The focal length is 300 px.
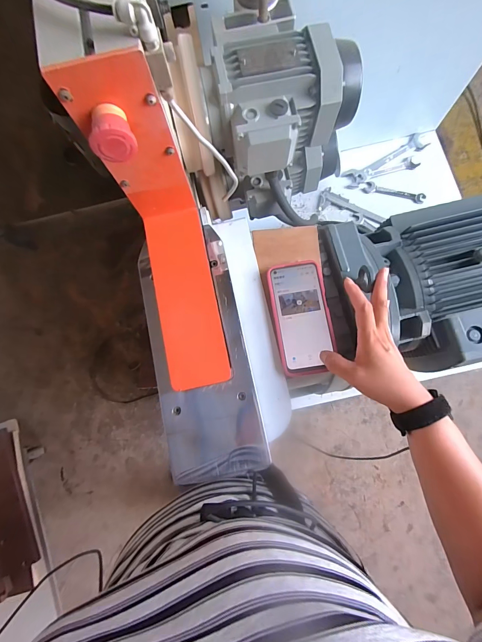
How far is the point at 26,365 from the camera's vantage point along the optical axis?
50.68 inches

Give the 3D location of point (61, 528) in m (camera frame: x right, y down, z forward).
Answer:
(-0.678, 0.783, 1.148)

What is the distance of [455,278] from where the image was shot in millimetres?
457

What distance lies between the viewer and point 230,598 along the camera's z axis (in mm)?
198

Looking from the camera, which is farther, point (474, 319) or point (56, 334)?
point (56, 334)

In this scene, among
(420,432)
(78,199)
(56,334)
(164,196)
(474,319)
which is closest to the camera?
(420,432)

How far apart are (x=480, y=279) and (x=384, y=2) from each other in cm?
61.9

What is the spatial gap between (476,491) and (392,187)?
0.727m

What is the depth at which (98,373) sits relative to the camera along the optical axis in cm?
128.6

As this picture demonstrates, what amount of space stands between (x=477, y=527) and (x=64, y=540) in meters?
1.368

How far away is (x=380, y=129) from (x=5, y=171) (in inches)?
62.72

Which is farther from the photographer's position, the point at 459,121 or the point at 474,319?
the point at 459,121

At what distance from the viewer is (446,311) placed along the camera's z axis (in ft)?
1.507

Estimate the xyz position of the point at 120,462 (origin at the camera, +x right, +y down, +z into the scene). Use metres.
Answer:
(-0.484, 0.570, 1.226)

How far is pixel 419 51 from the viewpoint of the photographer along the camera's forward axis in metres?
0.659

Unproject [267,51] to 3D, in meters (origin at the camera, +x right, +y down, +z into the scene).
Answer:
(0.031, -0.314, 0.354)

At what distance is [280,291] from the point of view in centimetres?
45.0

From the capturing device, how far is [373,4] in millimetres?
631

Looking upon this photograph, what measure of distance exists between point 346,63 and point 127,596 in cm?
57.2

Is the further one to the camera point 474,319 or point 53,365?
point 53,365

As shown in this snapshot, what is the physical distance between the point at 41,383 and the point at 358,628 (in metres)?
1.428

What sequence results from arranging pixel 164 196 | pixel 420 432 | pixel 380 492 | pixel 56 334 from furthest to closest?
pixel 56 334, pixel 380 492, pixel 164 196, pixel 420 432

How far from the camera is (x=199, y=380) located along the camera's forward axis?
0.400 m
